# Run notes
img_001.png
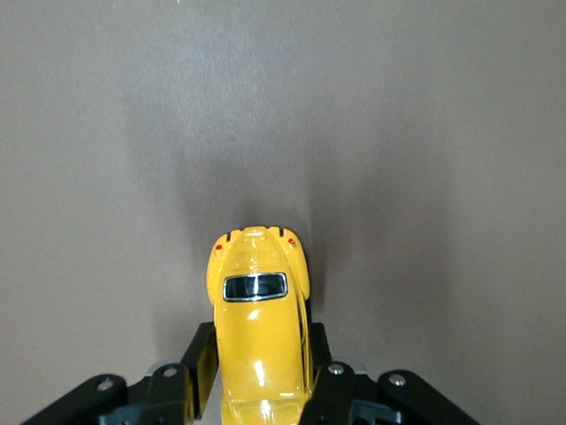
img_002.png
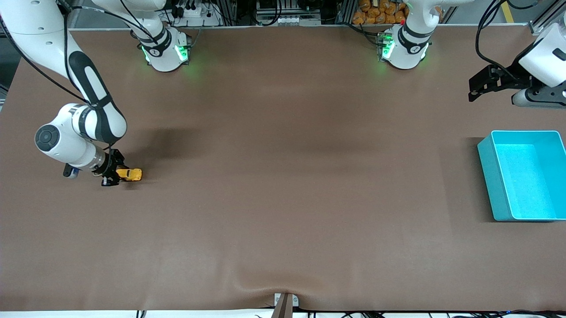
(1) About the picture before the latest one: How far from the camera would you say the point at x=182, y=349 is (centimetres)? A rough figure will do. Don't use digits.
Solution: Eighteen centimetres
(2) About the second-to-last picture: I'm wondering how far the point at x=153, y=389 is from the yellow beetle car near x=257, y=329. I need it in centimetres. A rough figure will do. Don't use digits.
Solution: Five centimetres
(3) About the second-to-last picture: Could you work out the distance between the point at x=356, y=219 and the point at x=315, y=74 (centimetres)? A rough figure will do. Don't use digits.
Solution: Seven centimetres
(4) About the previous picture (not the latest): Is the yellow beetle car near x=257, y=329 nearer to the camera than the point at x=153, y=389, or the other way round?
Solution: The point at x=153, y=389
